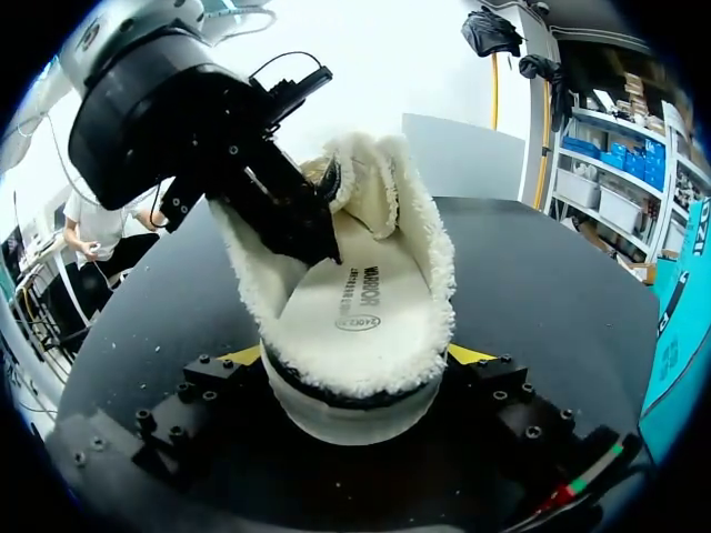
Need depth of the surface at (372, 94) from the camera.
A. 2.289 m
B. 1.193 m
B
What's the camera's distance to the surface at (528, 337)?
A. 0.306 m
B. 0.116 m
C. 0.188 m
B
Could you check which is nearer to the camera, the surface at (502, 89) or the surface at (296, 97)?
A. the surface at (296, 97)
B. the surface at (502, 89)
A
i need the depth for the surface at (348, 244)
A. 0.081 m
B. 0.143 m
B
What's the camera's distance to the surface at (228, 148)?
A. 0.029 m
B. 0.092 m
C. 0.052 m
B
